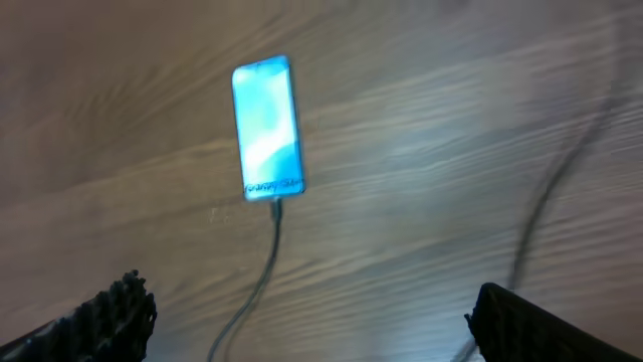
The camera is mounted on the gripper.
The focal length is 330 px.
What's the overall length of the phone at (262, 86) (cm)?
16.0

